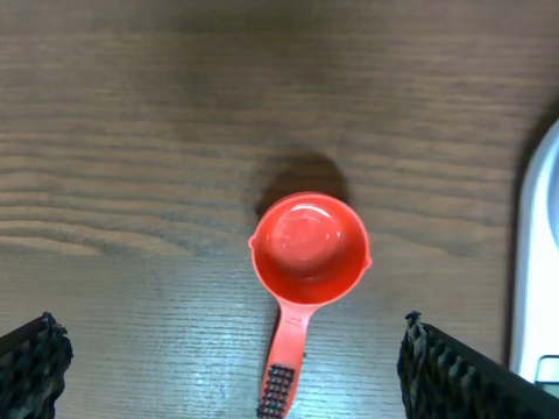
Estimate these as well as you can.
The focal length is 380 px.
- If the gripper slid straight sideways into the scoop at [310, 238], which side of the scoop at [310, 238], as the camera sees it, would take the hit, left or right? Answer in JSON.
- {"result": "left"}
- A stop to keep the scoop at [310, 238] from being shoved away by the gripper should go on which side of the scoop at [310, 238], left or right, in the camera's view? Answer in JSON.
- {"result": "right"}
